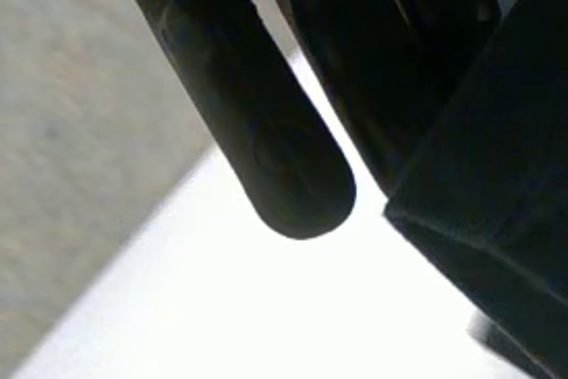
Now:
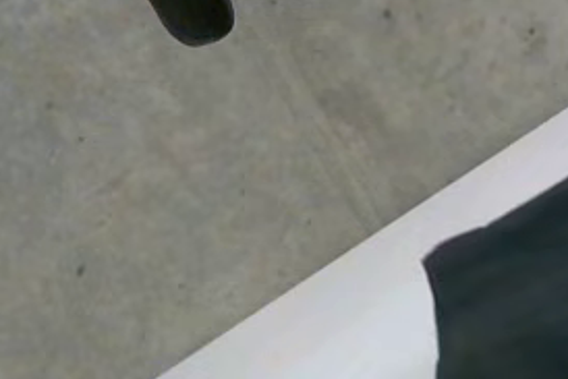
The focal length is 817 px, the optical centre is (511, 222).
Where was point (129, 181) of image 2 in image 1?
[66, 38]
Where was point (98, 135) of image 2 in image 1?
[20, 0]
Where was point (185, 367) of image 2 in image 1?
[179, 197]
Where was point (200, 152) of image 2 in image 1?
out of view
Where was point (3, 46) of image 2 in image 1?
out of view
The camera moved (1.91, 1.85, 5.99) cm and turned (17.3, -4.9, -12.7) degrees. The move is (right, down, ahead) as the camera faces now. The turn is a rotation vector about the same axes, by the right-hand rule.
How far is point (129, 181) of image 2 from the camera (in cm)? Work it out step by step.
In image 1: (66, 38)
Lens distortion: small
With the camera's turn undone = (66, 38) rotated by (-17.3, 4.9, 12.7) degrees = (187, 209)
Parallax in x = 187 - 129 = 58 px
Pixels from centre = 187 - 511 = -324 px
Depth = (focal length × move right - pixels from centre × move ahead) / parallax = (817 × 1.91 - (-324) × 5.99) / 58 = (1560.47 - (-1940.76)) / 58 = 3501.23 / 58 = 60.4 cm
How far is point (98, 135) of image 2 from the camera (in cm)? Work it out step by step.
In image 1: (20, 0)
Lens distortion: too large to triangulate
Depth by eye ≈ 59.6 cm
